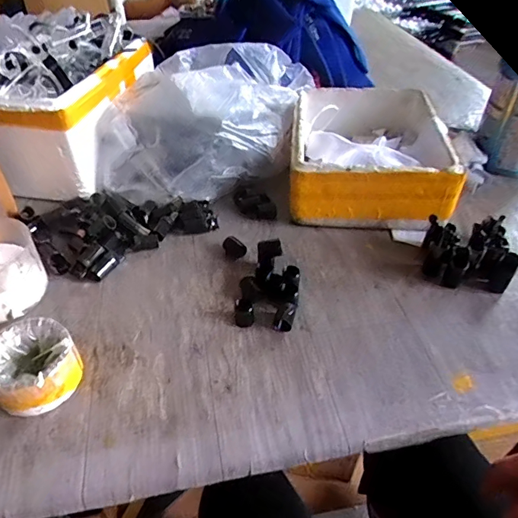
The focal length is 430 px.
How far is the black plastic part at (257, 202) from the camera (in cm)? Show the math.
Edges: (233, 198), (277, 211)
Actual span ≈ 7.1 cm
Apparent span = sqrt((277 - 233)^2 + (211 - 198)^2) = 46 px
Distance from the camera = focal length * actual span / apparent span = 430 * 7.1 / 46 = 66.4 cm
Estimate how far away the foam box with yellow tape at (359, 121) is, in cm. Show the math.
Edges: (289, 176), (466, 176)
Actual span ≈ 29.2 cm
Apparent span = 466 - 289 = 177 px
Distance from the camera = focal length * actual span / apparent span = 430 * 29.2 / 177 = 70.9 cm
